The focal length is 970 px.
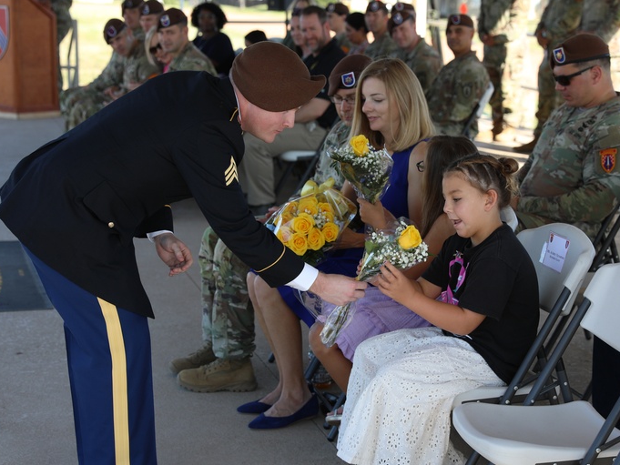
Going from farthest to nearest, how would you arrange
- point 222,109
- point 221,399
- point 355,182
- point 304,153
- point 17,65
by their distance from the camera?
point 17,65 > point 304,153 > point 221,399 > point 355,182 > point 222,109

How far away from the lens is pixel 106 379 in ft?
9.72

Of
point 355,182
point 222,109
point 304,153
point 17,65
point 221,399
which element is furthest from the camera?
point 17,65

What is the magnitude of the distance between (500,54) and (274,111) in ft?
27.0

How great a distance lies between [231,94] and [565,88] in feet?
6.32

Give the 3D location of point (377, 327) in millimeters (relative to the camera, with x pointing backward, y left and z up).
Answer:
(-3515, -245, -344)

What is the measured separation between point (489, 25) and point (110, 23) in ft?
13.6

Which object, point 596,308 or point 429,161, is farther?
point 429,161

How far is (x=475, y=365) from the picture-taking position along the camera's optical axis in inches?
120

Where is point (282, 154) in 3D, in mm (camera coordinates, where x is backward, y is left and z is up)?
(-7036, 197, 565)

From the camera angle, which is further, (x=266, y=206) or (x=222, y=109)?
(x=266, y=206)

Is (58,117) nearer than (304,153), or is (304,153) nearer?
(304,153)

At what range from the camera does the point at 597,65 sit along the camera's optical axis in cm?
415

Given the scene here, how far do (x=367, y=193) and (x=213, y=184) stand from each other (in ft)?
2.71

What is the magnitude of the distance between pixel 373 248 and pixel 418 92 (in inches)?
48.9

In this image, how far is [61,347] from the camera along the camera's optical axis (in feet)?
15.2

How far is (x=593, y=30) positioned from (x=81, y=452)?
6.32 meters

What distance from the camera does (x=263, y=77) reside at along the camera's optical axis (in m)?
2.80

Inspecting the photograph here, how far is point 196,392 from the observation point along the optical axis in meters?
4.15

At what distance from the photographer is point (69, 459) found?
3521mm

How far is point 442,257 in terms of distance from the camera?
3.31m

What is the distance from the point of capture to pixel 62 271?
288 cm

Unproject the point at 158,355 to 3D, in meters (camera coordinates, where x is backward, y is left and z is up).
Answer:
(-4.58, 0.71, -0.58)
